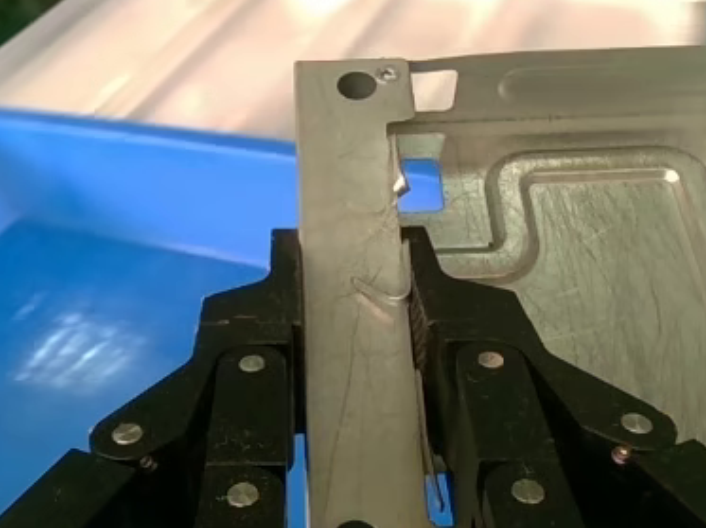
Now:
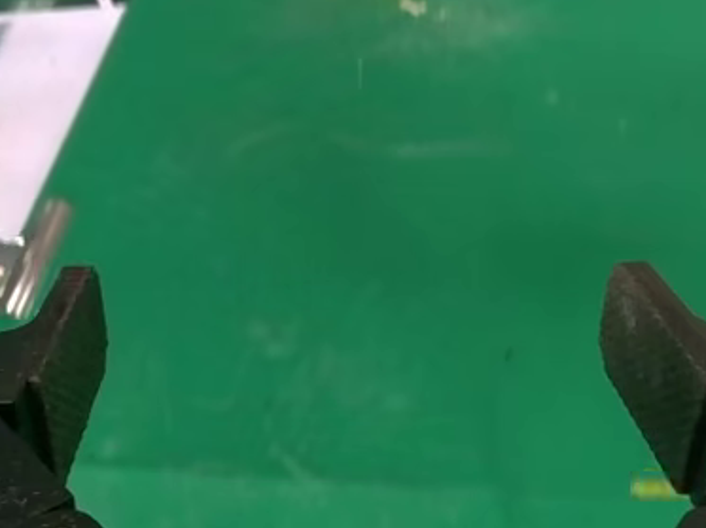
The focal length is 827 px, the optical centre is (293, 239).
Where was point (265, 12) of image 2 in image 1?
out of view
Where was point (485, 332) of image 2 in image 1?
out of view
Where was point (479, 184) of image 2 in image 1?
out of view
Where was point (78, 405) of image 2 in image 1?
on the gripper
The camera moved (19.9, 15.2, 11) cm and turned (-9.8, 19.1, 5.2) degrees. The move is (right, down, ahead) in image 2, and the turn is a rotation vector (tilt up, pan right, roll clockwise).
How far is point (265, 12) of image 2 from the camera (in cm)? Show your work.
Match in image 1: out of view, so can't triangulate
Estimated depth ≈ 54.0 cm
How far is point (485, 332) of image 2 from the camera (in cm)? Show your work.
Match in image 1: out of view, so can't triangulate
Estimated depth ≈ 36.8 cm
